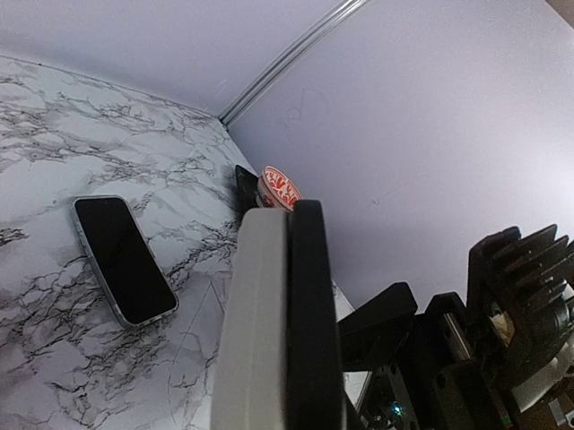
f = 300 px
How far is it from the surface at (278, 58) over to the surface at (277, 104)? distance from the surface at (278, 58) to the surface at (277, 104) is roughly 13 cm
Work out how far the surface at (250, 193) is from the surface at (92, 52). The Euclidean distance from the surface at (250, 193) to the surface at (92, 52) measures 42 cm.
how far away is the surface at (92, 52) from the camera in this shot The estimated depth of the surface at (92, 52) from the camera is 40 cm.
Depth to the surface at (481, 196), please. In camera coordinates, the surface at (481, 196) has a depth of 60 cm.
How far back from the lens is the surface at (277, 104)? Measured from the camera, the surface at (277, 104) is 79 cm away.
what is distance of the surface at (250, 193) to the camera From where the picture was taken, the surface at (250, 193) is about 61 cm away.
